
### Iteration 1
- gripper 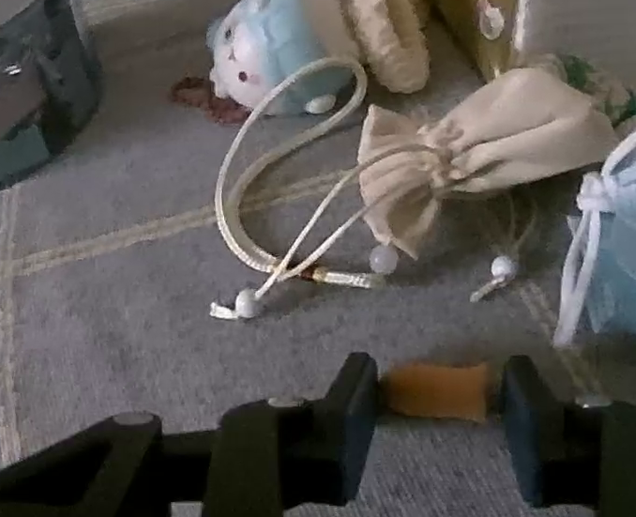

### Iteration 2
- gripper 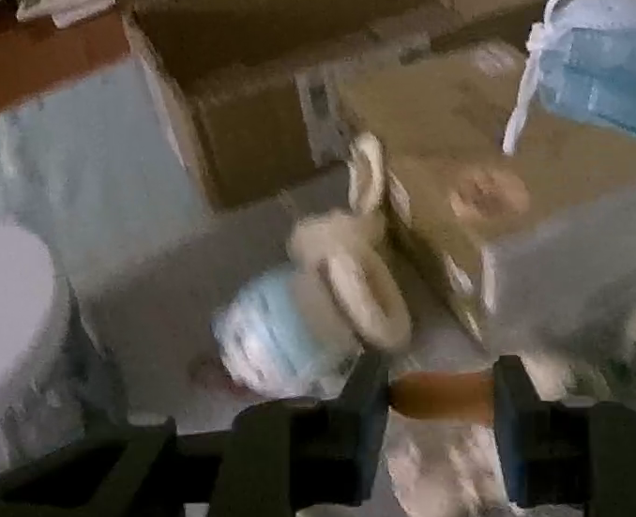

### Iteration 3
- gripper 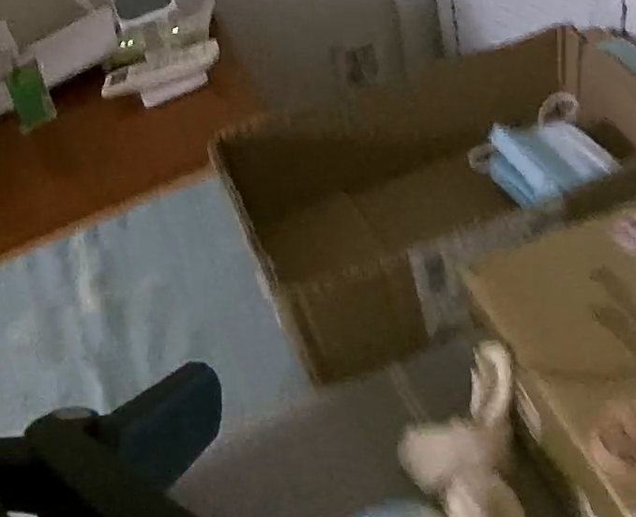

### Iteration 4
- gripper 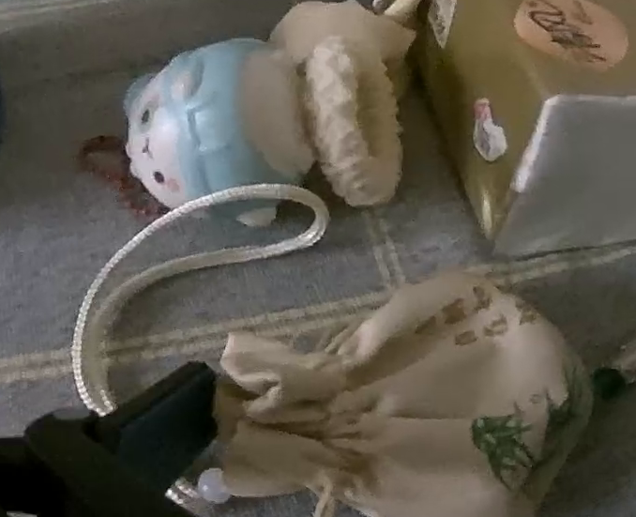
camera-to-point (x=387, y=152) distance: 188 mm
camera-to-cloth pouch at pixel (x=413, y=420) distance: 133 mm
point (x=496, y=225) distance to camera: 178 mm
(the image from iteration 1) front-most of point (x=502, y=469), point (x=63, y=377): point (x=502, y=469)
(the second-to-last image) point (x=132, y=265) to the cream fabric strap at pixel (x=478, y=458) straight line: 259 mm
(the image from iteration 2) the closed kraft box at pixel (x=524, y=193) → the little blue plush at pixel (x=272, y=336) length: 107 mm
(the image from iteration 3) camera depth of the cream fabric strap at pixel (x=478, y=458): 250 mm
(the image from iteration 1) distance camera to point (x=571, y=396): 163 mm
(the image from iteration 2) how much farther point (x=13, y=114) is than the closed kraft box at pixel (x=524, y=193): 224 mm
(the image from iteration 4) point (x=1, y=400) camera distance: 161 mm
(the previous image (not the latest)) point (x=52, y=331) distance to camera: 400 mm
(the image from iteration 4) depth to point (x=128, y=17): 247 mm
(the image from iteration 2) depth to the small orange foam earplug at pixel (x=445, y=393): 146 mm
